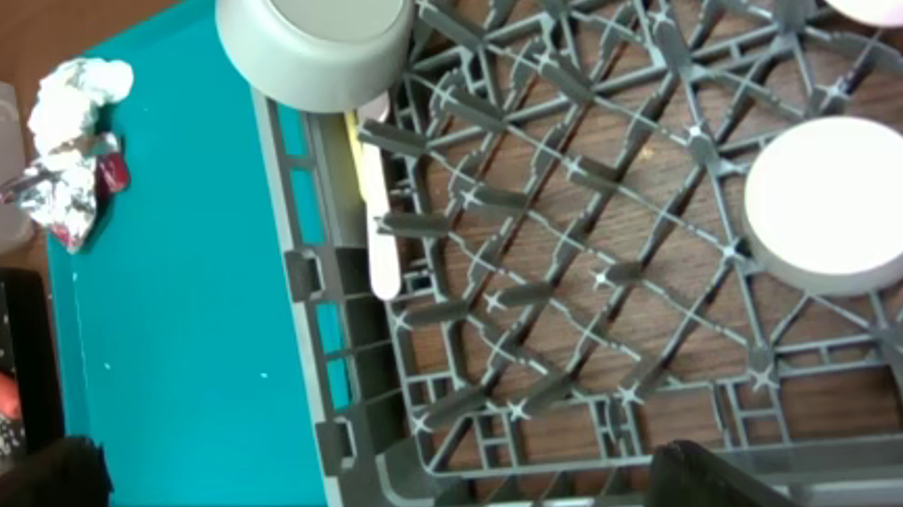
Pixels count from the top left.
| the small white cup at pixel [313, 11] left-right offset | 1.4 in to the left |
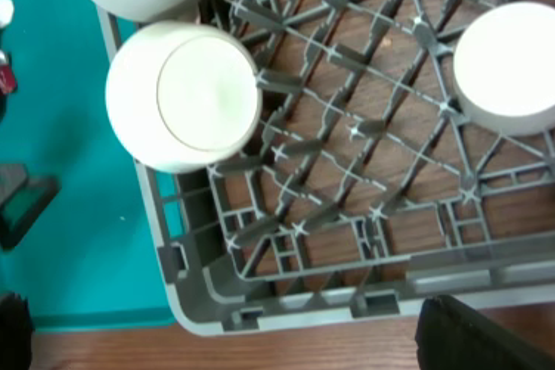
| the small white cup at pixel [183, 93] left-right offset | 1.1 in to the left |
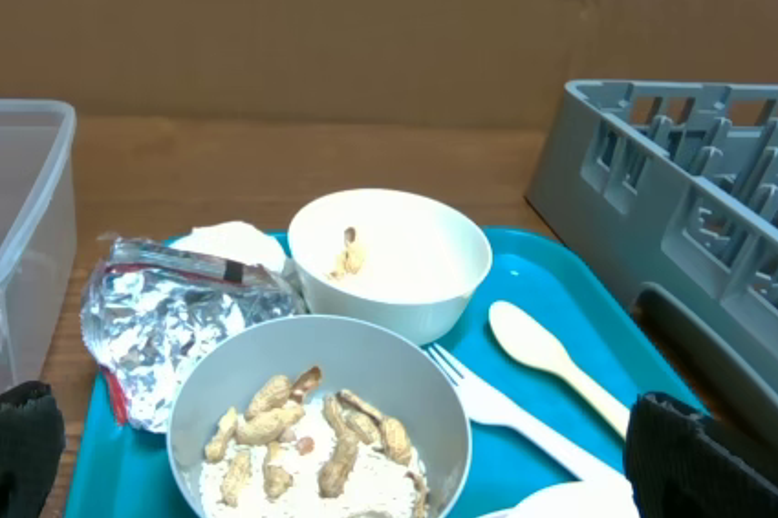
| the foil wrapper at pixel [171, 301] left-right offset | 3.3 in to the left |
